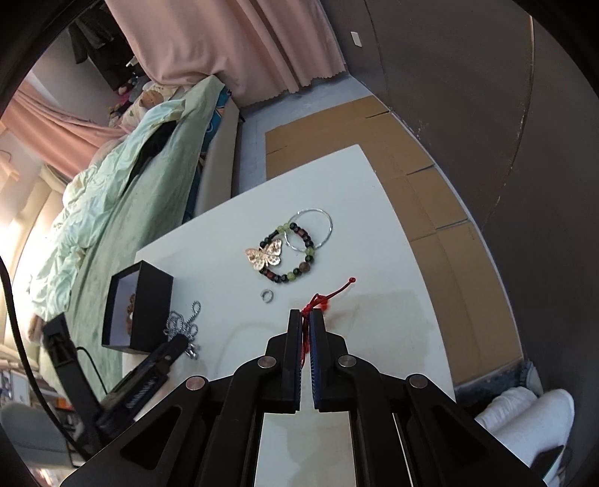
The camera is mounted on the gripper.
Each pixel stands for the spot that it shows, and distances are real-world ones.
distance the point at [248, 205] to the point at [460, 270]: 22.7 inches
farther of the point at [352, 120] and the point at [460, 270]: the point at [352, 120]
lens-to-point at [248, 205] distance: 11.5 inches
